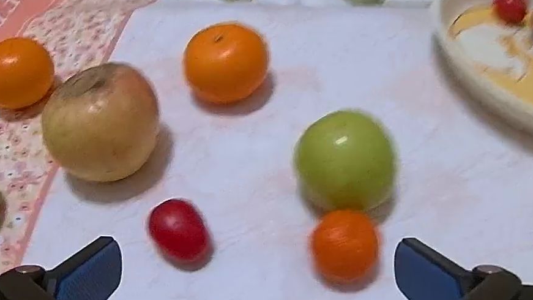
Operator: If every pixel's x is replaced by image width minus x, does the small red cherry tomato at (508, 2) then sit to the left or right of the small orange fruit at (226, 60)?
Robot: left
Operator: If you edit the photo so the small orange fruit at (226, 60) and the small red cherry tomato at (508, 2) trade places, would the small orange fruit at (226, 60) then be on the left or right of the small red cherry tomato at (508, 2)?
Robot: right
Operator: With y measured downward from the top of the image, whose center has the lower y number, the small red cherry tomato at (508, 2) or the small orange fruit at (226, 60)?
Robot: the small red cherry tomato
